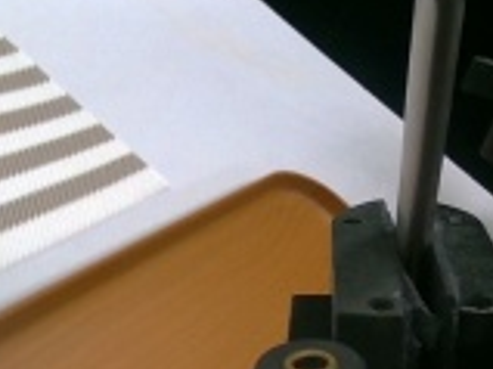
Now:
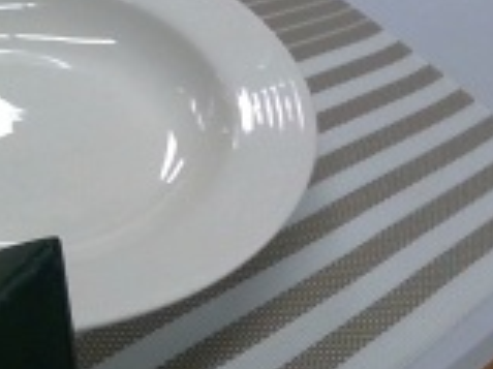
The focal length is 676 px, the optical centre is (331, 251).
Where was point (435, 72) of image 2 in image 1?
[9, 46]
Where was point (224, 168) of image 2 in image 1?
out of view
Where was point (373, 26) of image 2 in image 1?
out of view
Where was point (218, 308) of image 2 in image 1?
out of view
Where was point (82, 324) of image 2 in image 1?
out of view
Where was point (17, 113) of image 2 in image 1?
out of view
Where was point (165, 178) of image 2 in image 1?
out of view
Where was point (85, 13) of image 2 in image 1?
out of view
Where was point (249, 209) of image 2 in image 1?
out of view
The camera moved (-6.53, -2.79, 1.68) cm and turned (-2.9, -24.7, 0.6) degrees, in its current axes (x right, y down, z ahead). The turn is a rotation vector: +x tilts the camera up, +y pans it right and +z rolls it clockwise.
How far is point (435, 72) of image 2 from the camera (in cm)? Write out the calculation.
Same point in image 1: (9, 46)
Lens distortion: small
Corrected for the turn = (9, 46) rotated by (2.9, 24.7, -0.6) degrees = (318, 32)
Parallax in x = 318 - 435 = -117 px
Pixels from centre = 318 - 331 = -13 px
Depth = (focal length * move right - pixels from centre * move ahead) / parallax = (676 * (-6.53) - (-13) * 1.68) / (-117) = (-4414.28 - (-21.84)) / (-117) = -4392.44 / (-117) = 37.5 cm
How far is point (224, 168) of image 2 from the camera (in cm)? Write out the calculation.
Same point in image 1: out of view, so can't triangulate
Depth ≈ 24.1 cm
